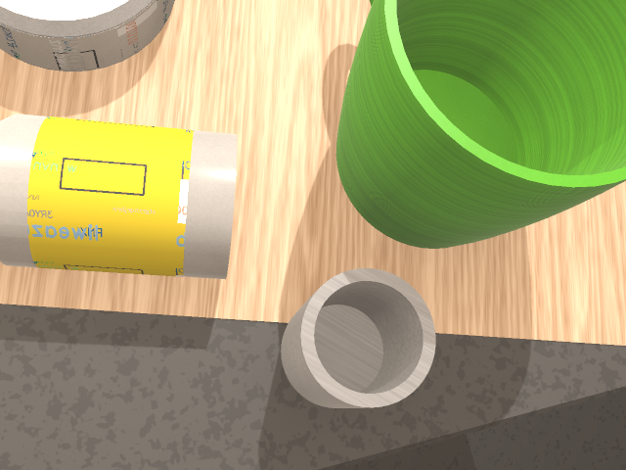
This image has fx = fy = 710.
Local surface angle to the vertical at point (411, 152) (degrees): 2
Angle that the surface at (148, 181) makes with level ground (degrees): 4
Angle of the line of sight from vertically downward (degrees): 17
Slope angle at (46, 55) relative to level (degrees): 90
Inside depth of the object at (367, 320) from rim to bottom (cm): 4.7
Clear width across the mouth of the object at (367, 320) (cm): 3.6
